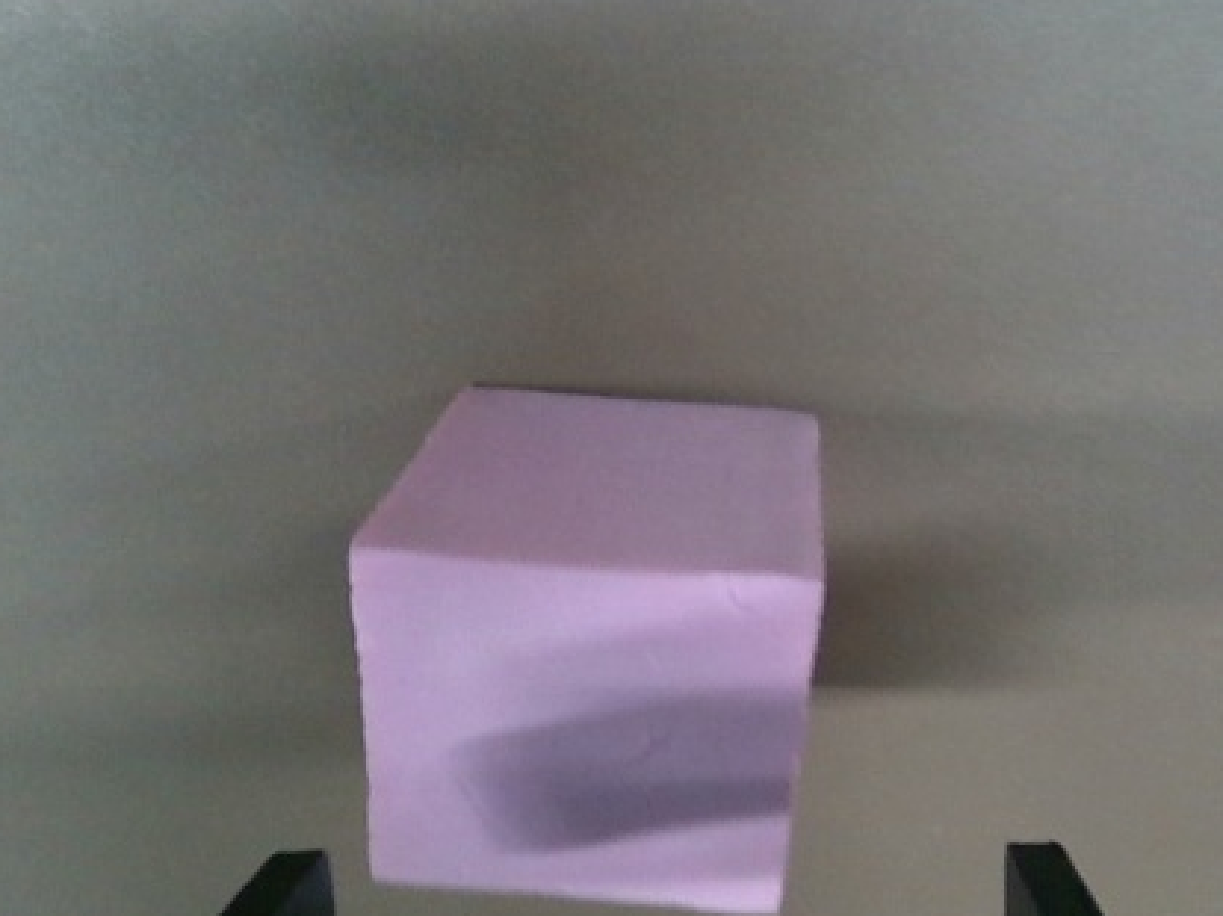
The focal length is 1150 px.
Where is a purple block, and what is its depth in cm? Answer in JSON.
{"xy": [586, 586], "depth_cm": 15.1}
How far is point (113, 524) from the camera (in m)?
0.217
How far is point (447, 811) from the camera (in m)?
0.165
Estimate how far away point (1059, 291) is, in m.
0.190
